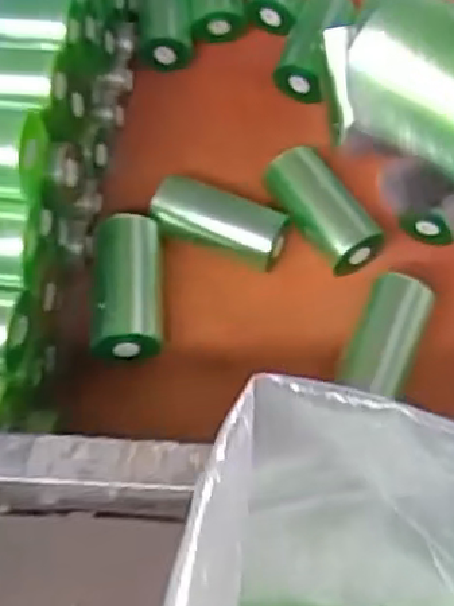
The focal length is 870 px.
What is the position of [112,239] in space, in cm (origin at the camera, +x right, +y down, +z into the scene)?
(-10.3, -6.0, 79.8)

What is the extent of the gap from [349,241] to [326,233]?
0.023m

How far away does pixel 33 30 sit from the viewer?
0.746 m

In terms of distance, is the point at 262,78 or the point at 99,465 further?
the point at 262,78

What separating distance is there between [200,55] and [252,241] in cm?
25.9

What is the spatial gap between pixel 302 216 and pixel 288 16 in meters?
0.272

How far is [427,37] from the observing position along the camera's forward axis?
1.013 ft

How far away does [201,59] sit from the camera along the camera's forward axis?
0.944 meters

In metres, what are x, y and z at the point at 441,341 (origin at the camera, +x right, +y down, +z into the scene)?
(0.204, 0.036, 0.823)

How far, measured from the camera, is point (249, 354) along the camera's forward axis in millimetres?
800

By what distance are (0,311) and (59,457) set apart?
13.9 cm

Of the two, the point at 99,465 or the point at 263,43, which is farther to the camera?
the point at 263,43

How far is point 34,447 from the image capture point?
57.2 centimetres

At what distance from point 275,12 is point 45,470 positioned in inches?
23.11

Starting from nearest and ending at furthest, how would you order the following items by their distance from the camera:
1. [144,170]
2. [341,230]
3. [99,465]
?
[99,465] → [341,230] → [144,170]

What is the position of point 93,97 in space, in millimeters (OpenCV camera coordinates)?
(-132, -205, 860)

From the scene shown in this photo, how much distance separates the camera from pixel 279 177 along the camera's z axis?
83.4cm

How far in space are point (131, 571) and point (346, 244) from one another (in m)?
0.327

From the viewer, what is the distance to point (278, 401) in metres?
0.296

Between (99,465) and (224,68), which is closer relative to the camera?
(99,465)

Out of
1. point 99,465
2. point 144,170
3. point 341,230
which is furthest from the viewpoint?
point 144,170

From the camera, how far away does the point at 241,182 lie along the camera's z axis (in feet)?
3.008

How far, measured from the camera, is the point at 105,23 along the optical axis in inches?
34.15
